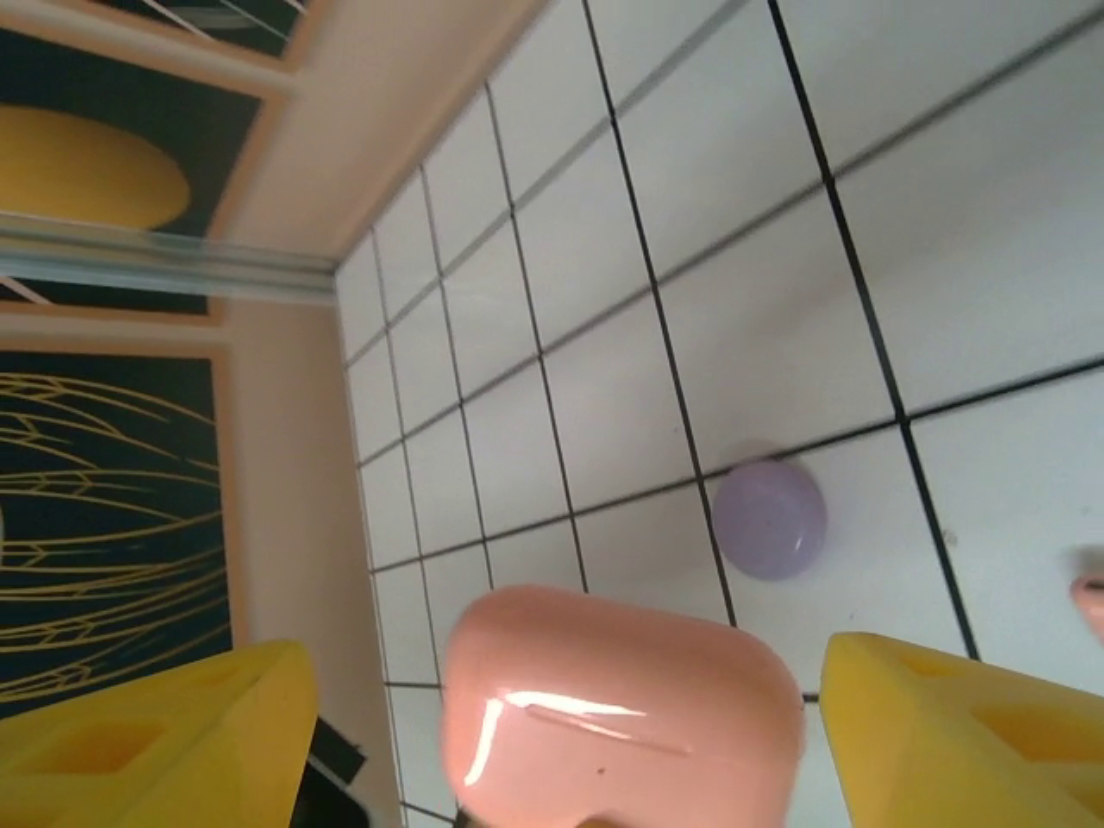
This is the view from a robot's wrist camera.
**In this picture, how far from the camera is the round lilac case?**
274mm or so.

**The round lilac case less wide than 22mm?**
No.

